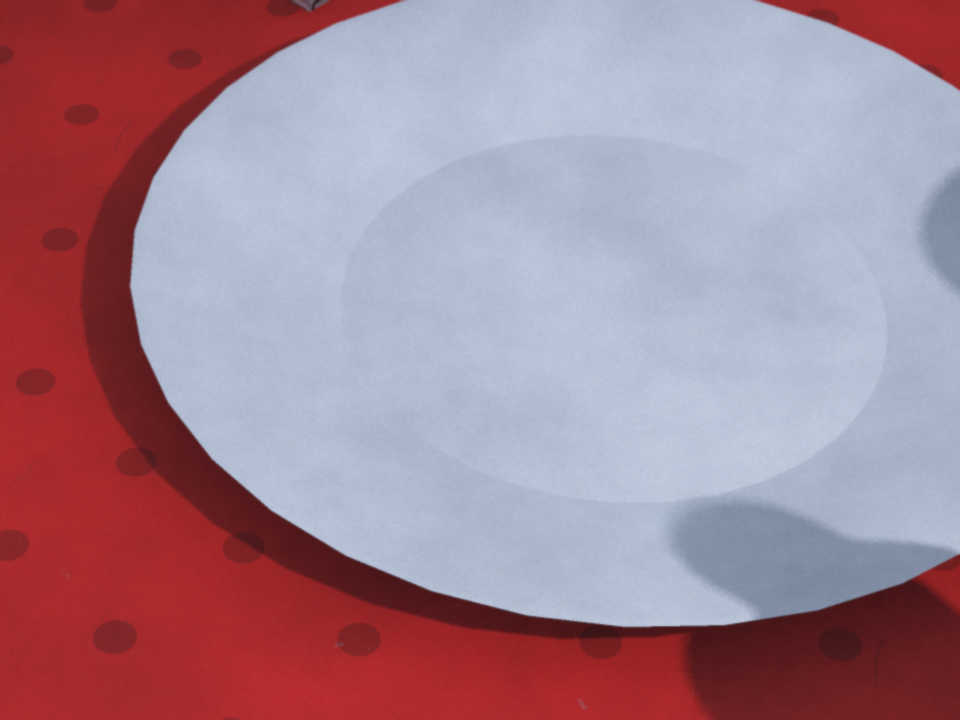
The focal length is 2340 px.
How far is pixel (829, 125) from me, looking through this camera (cm)? Tell me briefly.
Answer: Roughly 62.7 cm from the viewpoint.
How far is pixel (897, 160) from me, looking through this camera (cm)? Tell me briefly.
Answer: Roughly 61.6 cm from the viewpoint.
How far is pixel (361, 359) from me, looking through this camera (cm)? Tell me briefly.
Answer: Roughly 56.4 cm from the viewpoint.
How far is the plate at pixel (577, 303) from me, looking through this camera (cm)? Tell me briefly.
Answer: Roughly 58.2 cm from the viewpoint.
